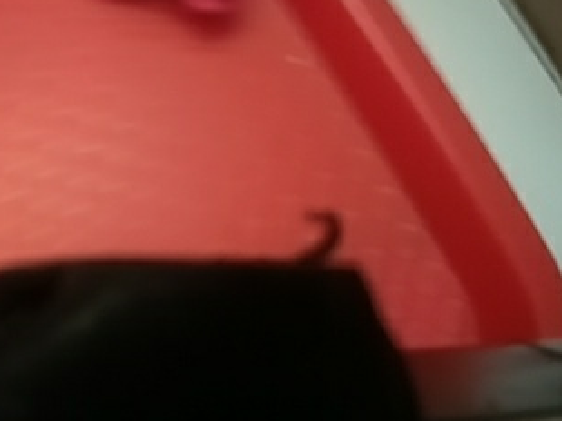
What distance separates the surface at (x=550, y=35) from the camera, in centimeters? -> 19.4 centimetres
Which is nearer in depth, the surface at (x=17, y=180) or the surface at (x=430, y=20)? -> the surface at (x=17, y=180)
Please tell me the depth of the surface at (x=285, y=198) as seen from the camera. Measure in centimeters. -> 16.9 centimetres
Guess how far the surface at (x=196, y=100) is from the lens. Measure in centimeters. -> 16.6 centimetres
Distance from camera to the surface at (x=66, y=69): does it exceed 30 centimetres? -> no
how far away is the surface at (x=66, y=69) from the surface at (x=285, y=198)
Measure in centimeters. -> 7.0 centimetres
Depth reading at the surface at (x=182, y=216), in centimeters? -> 16.2 centimetres
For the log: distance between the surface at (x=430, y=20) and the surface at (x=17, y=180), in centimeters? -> 13.0 centimetres
